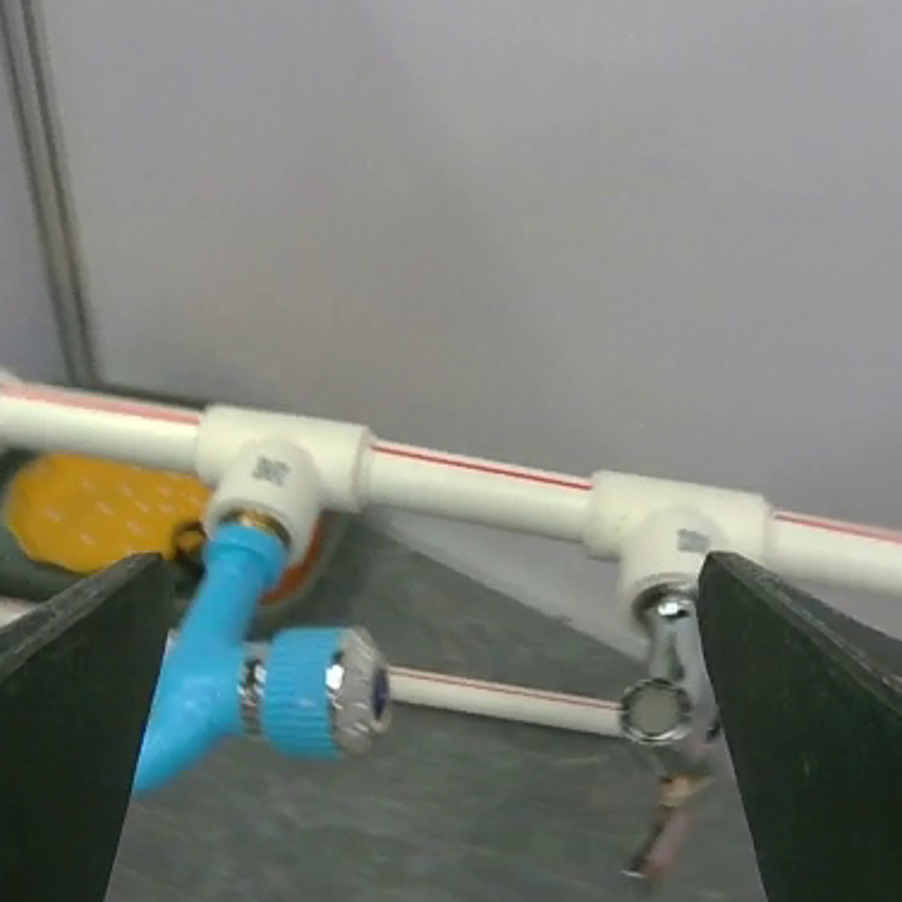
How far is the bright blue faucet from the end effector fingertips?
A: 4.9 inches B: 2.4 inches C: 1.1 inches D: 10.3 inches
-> A
